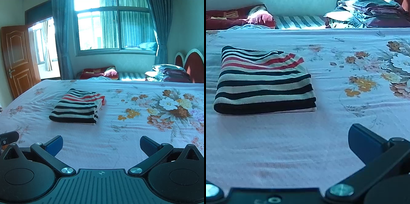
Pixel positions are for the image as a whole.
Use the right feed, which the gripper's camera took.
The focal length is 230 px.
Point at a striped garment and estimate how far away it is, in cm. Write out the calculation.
Pixel: (264, 84)
Edge pixels: (218, 79), (313, 88)
Size in pixels = √((313 − 218)² + (88 − 79)²) = 95 px
True size ≈ 22.0 cm
Depth = focal length × true size / size in pixels = 230 × 22.0 / 95 = 53.3 cm
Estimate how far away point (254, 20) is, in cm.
186.4
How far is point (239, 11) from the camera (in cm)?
209.0
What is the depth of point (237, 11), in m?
2.115
